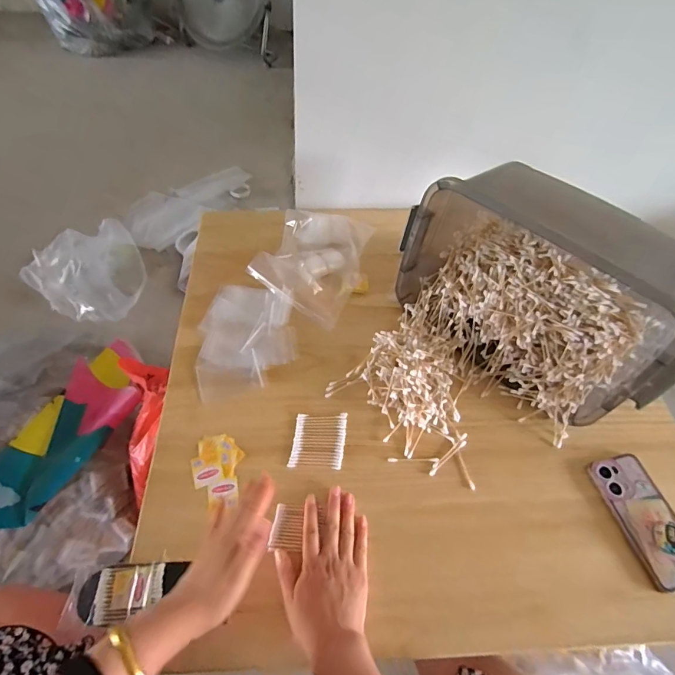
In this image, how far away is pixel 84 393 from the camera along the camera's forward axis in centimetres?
100.9

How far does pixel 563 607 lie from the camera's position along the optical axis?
1.690 feet

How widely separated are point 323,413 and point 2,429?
29.59 inches

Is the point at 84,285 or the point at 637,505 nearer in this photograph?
the point at 637,505

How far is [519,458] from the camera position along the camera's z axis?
2.051ft

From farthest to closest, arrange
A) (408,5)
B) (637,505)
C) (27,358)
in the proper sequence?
(27,358) → (408,5) → (637,505)

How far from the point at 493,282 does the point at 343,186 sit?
0.37 metres

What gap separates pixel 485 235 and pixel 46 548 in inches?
42.27

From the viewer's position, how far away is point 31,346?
108.6 cm

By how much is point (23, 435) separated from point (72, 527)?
227 millimetres

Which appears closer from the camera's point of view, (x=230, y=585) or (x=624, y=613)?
(x=230, y=585)

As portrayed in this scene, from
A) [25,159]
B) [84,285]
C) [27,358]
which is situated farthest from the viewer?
[25,159]

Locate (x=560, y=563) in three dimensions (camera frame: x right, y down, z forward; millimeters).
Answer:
(280, 285, 538)

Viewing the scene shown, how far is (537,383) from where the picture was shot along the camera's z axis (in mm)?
648

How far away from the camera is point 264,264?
0.76 meters

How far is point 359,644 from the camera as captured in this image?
424 millimetres

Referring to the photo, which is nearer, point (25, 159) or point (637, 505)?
point (637, 505)

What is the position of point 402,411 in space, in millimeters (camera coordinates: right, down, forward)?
(96, 111, 634)

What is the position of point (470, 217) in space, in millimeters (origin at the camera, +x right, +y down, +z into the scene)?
(244, -219, 783)

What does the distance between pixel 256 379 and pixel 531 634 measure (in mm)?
483

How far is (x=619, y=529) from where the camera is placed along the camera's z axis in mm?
559

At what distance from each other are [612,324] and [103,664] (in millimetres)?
699

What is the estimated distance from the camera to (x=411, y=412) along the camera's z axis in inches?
24.33
